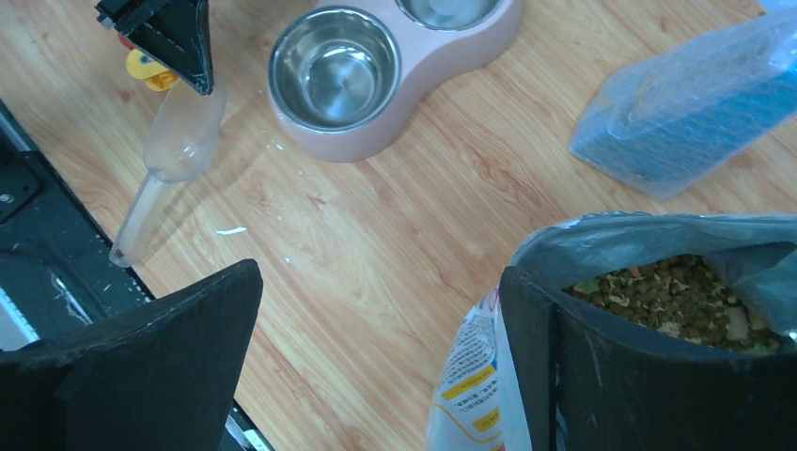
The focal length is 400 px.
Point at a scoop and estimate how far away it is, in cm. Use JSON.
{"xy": [183, 132], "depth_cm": 40.7}
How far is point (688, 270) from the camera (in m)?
0.274
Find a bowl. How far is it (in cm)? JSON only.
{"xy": [335, 60], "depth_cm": 44.0}
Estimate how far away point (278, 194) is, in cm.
44.5
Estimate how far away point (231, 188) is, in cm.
44.9
